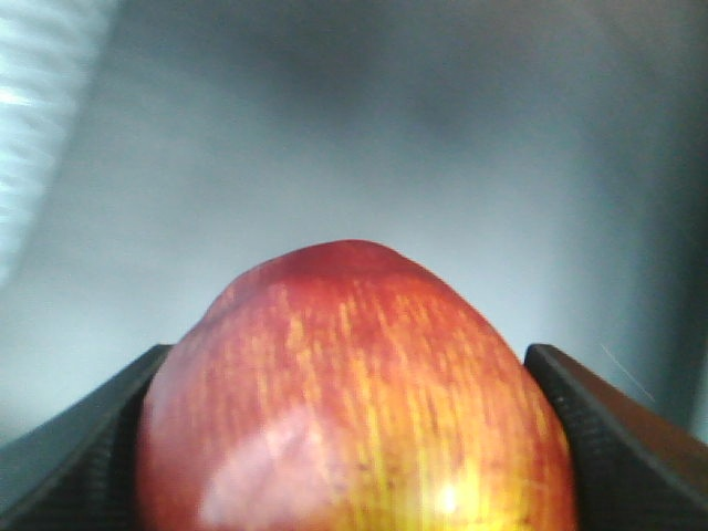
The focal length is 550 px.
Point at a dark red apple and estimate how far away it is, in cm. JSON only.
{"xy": [340, 395], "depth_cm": 7.5}
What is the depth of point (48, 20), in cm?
31.3
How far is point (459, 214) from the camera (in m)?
0.328
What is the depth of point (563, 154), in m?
0.333
